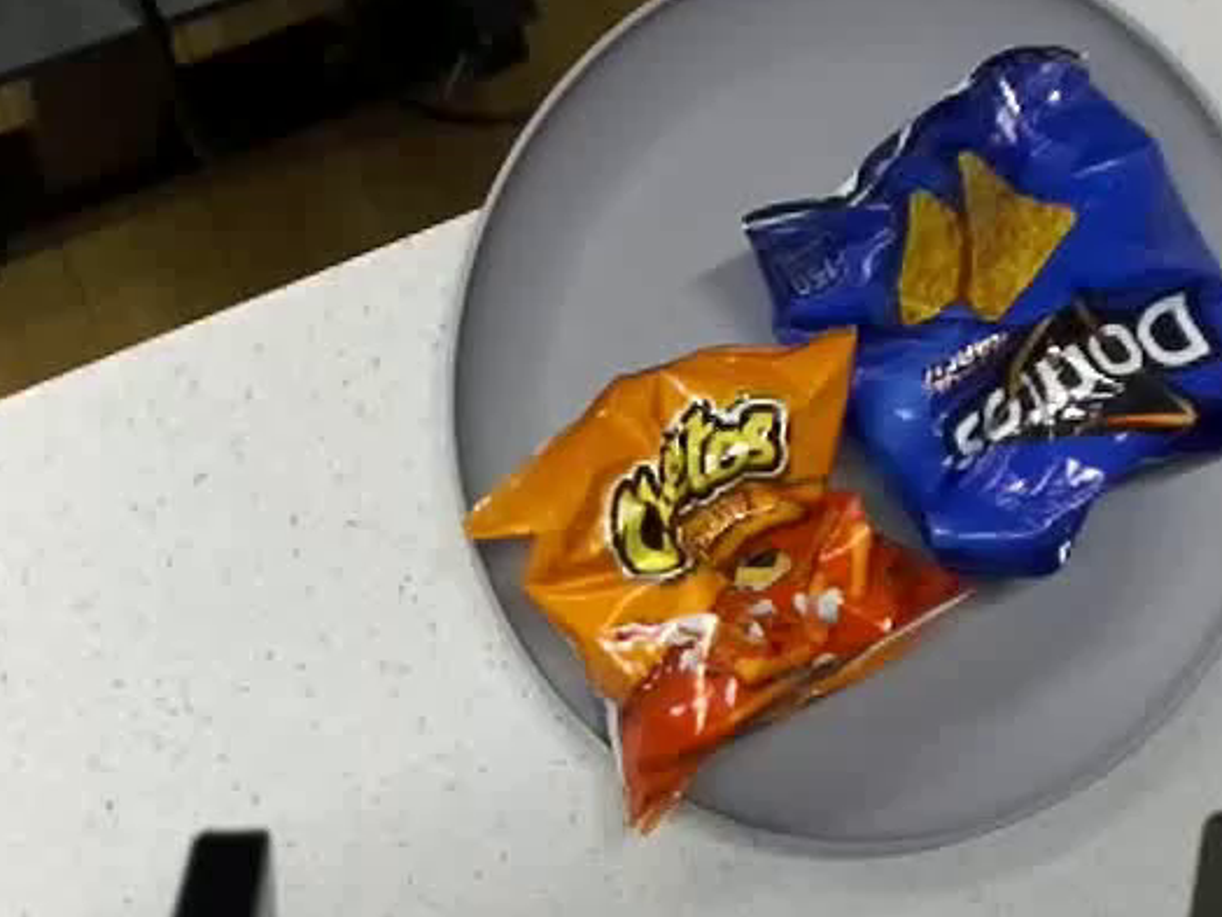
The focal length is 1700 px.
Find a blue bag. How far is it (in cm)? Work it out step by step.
Position in the image: (1006, 257)
Opposite edges: (899, 132), (1122, 476)
Size in the image = √((1122 - 899)² + (476 - 132)²) = 410 px
Real size ≈ 11.5 cm
Depth = focal length × real size / size in the image = 1700 × 11.5 / 410 = 47.7 cm
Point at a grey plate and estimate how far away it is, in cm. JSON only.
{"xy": [714, 117], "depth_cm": 49.5}
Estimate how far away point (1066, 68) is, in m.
0.478
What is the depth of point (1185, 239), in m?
0.485
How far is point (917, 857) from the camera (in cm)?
53.2
